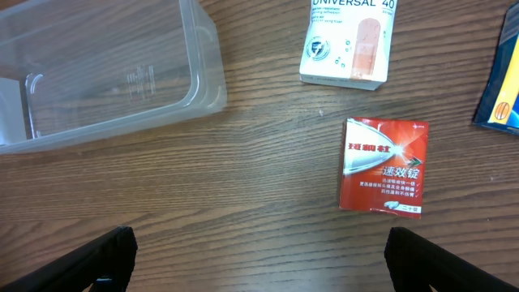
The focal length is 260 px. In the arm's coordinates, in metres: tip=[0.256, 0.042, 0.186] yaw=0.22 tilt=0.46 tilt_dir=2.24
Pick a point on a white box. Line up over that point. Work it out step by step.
White box: at (345, 60)
Spot straight below the gripper: (296, 174)
Offset right in the picture ≈ 0.045 m
Offset up in the picture ≈ 0.111 m
Picture right, in the arm's axes = (cos(yaw), sin(yaw)) = (cos(0.22), sin(0.22)) = (0.976, 0.218)
Picture up, in the arm's axes = (-sin(yaw), cos(yaw)) = (-0.218, 0.976)
Move = offset right * picture right + offset up * picture up = 0.045 * (0.976, 0.218) + 0.111 * (-0.218, 0.976) = (0.020, 0.118) m
Target = tip + move = (0.256, 0.042) + (0.020, 0.118) = (0.276, 0.160) m
Length of the move = sqrt(0.020^2 + 0.118^2) = 0.120 m
Lined up already (within 0.02 m)? 0.120 >= 0.02, so no
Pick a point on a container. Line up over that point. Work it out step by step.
Container: at (112, 68)
Spot straight below the gripper: (296, 174)
Offset right in the picture ≈ -0.239 m
Offset up in the picture ≈ 0.130 m
Picture right, in the arm's axes = (cos(yaw), sin(yaw)) = (cos(0.22), sin(0.22)) = (0.976, 0.218)
Picture up, in the arm's axes = (-sin(yaw), cos(yaw)) = (-0.218, 0.976)
Move = offset right * picture right + offset up * picture up = -0.239 * (0.976, 0.218) + 0.130 * (-0.218, 0.976) = (-0.262, 0.075) m
Target = tip + move = (0.256, 0.042) + (-0.262, 0.075) = (-0.006, 0.117) m
Length of the move = sqrt((-0.262)^2 + 0.075^2) = 0.273 m
Lined up already (within 0.02 m)? 0.273 >= 0.02, so no
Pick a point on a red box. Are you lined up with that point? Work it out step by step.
Red box: at (384, 146)
Spot straight below the gripper: (296, 174)
Offset right in the picture ≈ 0.081 m
Offset up in the picture ≈ 0.033 m
Picture right, in the arm's axes = (cos(yaw), sin(yaw)) = (cos(0.22), sin(0.22)) = (0.976, 0.218)
Picture up, in the arm's axes = (-sin(yaw), cos(yaw)) = (-0.218, 0.976)
Move = offset right * picture right + offset up * picture up = 0.081 * (0.976, 0.218) + 0.033 * (-0.218, 0.976) = (0.072, 0.050) m
Target = tip + move = (0.256, 0.042) + (0.072, 0.050) = (0.328, 0.092) m
Length of the move = sqrt(0.072^2 + 0.050^2) = 0.088 m
Lined up (within 0.02 m)? 0.088 >= 0.02, so no
